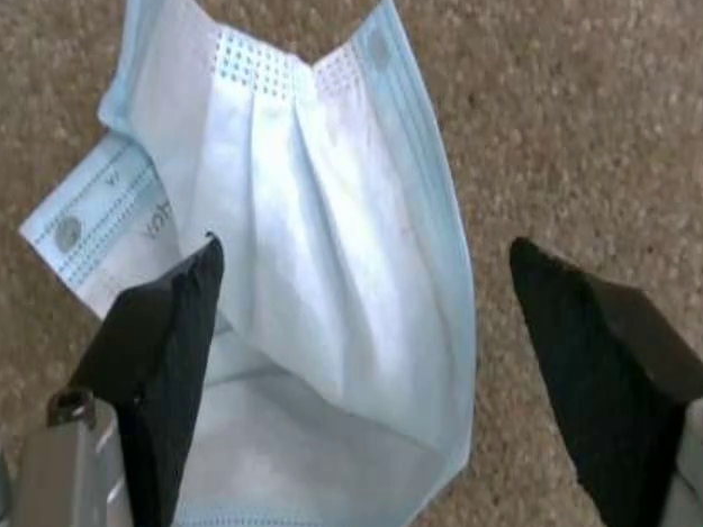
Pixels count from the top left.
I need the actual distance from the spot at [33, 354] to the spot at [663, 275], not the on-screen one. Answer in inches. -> 7.9
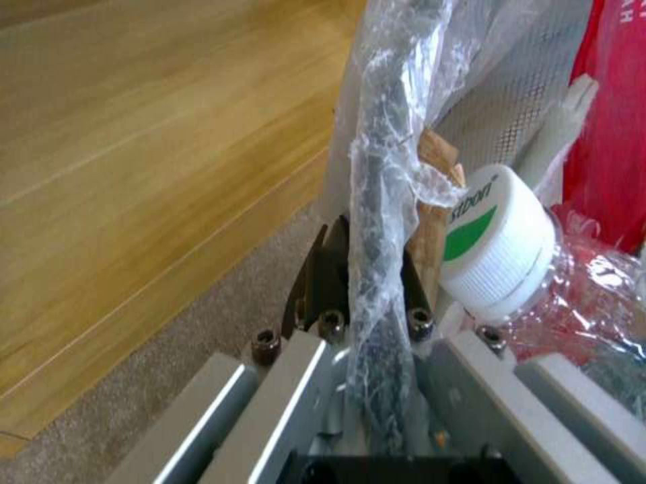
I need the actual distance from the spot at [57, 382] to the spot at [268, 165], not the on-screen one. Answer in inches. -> 9.5
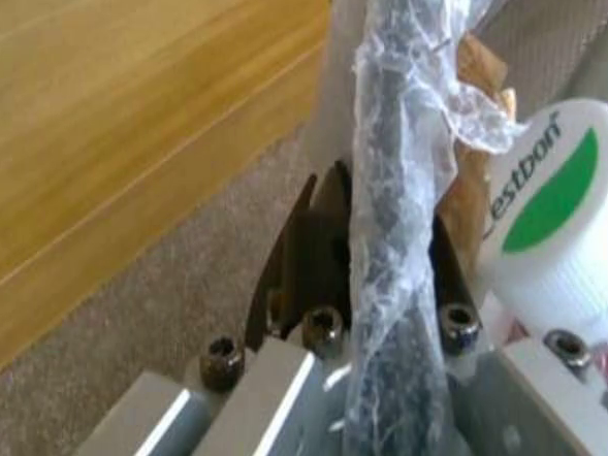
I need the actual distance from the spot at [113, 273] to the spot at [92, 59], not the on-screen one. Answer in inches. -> 4.6
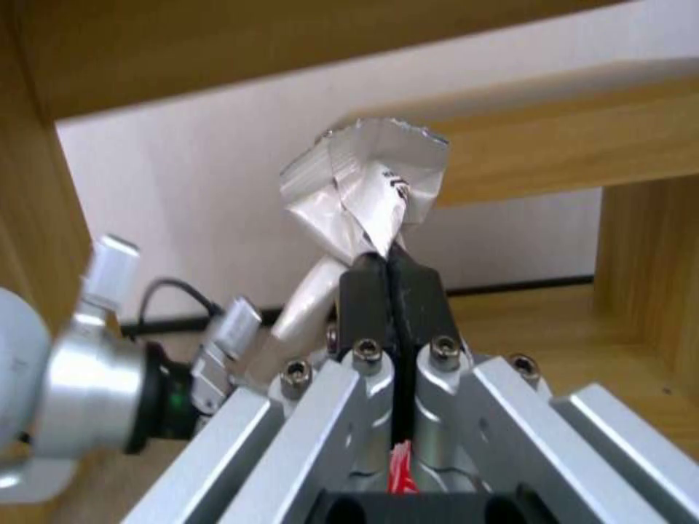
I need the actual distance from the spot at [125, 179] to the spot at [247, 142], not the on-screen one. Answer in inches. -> 15.8
